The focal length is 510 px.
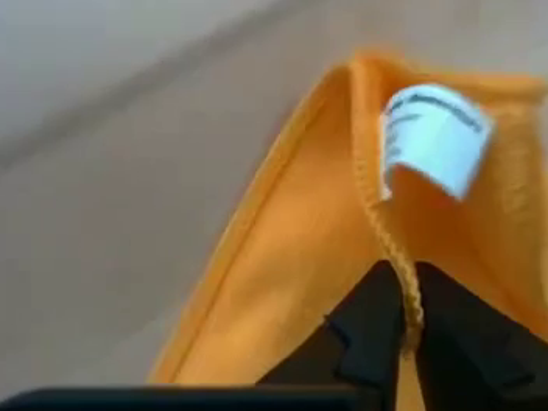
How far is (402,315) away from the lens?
0.080 metres

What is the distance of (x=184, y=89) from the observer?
0.124 meters

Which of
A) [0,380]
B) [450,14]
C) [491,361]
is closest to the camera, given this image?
[491,361]

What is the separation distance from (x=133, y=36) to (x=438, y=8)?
8.6 centimetres

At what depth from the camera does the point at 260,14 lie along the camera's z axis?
5.10 inches

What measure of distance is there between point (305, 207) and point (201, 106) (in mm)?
35

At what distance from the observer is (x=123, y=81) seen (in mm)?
121

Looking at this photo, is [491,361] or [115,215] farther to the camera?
[115,215]

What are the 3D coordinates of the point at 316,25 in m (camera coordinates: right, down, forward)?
(0.012, -0.048, 0.133)

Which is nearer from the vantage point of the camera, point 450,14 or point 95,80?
point 95,80

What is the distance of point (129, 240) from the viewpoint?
118 millimetres

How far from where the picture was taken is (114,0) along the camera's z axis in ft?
0.398

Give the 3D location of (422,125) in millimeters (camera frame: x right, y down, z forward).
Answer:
(27, -15, 90)

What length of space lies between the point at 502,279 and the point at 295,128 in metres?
0.067

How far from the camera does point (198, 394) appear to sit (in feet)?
0.122

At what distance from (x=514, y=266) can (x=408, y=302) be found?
5.2 centimetres

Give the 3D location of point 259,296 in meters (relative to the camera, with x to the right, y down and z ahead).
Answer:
(-0.003, 0.021, 0.120)

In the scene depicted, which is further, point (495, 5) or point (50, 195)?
point (495, 5)

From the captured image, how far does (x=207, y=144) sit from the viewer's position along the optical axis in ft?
0.407

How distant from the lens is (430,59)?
5.57 inches

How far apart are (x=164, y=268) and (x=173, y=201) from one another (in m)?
0.015

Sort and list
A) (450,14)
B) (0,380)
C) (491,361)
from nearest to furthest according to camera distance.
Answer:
1. (491,361)
2. (0,380)
3. (450,14)

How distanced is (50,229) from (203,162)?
1.36 inches
